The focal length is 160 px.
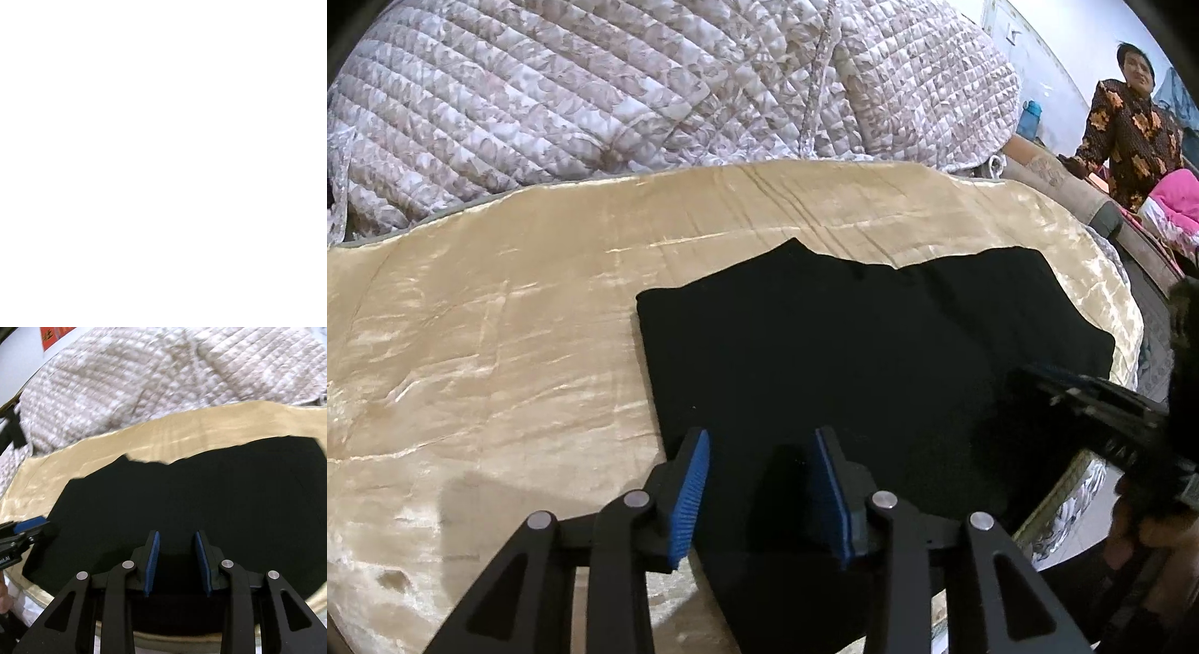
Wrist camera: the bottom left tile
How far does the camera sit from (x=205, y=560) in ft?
0.263

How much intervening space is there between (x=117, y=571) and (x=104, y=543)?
87 millimetres

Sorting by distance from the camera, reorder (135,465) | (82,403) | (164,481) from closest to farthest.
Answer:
(164,481), (135,465), (82,403)

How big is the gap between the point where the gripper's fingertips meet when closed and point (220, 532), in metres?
0.039

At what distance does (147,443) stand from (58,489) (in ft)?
0.729

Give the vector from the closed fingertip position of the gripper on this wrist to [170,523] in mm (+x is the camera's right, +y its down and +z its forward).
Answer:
(-5, -8, 19)

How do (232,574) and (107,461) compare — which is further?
(107,461)

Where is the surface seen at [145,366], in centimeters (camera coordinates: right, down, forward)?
(-6.3, -36.7, 34.6)

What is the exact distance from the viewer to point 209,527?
0.132 m

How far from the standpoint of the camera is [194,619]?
0.264 ft

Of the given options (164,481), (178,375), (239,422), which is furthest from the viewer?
(178,375)

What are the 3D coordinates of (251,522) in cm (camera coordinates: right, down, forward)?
(7.9, 2.9, 12.2)

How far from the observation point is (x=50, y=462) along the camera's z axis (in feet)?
1.498

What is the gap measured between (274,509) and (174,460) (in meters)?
0.164

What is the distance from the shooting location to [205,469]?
185 millimetres

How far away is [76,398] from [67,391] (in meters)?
0.060

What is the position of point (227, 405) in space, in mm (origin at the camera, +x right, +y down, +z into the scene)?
(173, -237, 355)

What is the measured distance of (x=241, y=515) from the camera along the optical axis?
130 mm

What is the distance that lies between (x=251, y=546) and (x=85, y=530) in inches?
6.95

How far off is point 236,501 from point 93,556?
6.19 inches

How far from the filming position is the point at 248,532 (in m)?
0.116

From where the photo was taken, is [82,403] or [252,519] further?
[82,403]

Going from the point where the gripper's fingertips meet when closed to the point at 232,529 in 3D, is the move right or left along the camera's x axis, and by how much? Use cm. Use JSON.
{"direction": "right", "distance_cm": 4.9}

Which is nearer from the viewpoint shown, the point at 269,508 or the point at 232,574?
the point at 232,574

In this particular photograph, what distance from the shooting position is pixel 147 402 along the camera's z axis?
1.458 ft

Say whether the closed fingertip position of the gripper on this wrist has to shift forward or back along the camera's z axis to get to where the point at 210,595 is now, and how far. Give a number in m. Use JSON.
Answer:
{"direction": "back", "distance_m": 0.068}

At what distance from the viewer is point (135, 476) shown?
0.700ft
